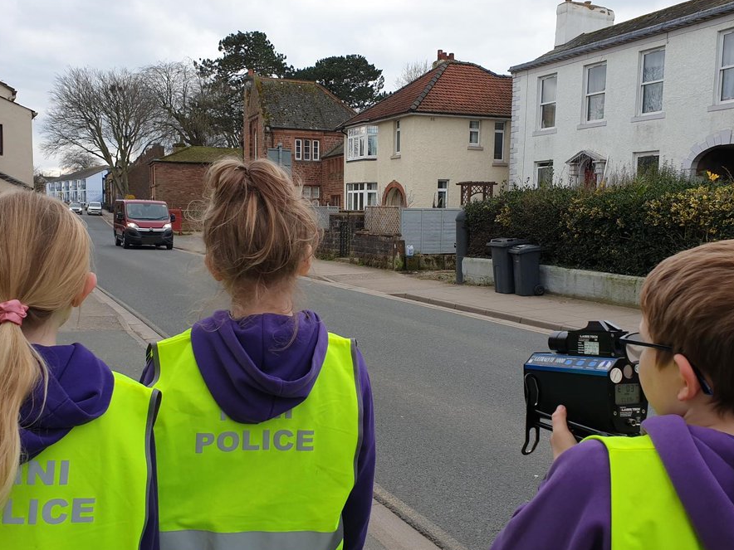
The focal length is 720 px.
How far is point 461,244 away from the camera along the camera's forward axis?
59.9ft

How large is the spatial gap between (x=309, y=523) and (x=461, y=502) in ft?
9.85

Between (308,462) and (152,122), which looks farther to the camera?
(152,122)

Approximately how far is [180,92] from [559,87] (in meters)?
46.8

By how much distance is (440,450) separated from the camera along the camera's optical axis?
18.1ft

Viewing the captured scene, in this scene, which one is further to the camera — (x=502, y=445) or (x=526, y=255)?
(x=526, y=255)

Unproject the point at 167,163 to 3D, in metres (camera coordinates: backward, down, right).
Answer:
(-54.89, -8.43, -15.01)

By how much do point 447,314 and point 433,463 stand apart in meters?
8.00

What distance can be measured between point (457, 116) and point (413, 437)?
2686 cm

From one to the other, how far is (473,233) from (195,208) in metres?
16.3

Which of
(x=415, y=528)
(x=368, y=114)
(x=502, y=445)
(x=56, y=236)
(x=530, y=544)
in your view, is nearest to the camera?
(x=530, y=544)

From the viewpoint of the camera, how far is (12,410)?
1379 mm

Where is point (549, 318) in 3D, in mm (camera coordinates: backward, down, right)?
(-12140, 742, 3072)

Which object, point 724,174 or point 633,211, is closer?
point 633,211

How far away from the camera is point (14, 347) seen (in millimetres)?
1428

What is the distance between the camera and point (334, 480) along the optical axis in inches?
69.0

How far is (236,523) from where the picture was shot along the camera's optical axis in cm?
166

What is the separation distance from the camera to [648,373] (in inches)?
53.7

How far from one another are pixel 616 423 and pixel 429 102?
30.8 meters

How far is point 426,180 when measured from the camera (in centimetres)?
3145

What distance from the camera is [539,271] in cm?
1541

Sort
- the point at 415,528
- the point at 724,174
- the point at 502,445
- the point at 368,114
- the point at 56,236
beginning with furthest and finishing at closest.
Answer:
the point at 368,114 > the point at 724,174 > the point at 502,445 > the point at 415,528 > the point at 56,236

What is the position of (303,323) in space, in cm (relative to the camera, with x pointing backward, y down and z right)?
(-178, 12, -16)
